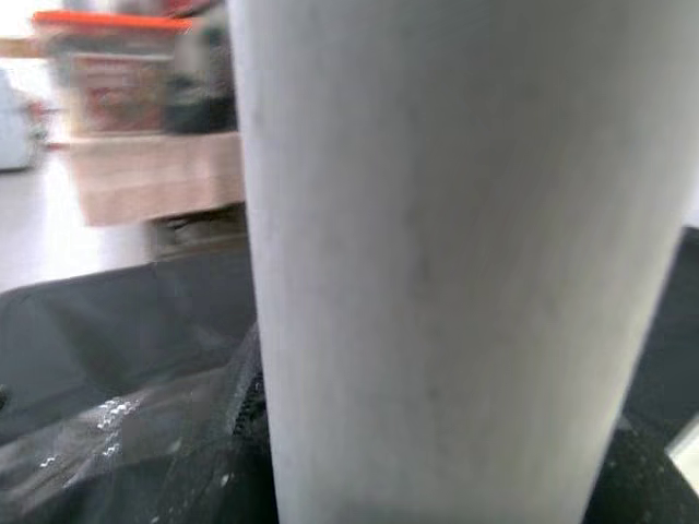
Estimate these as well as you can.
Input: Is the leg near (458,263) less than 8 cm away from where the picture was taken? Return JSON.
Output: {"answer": true}
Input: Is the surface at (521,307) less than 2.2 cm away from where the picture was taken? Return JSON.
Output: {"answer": false}
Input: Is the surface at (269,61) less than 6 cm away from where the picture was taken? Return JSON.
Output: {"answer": true}
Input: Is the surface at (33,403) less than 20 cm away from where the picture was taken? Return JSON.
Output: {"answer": false}
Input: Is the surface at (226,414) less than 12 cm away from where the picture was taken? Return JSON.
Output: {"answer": true}
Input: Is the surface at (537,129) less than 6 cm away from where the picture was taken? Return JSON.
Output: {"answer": true}
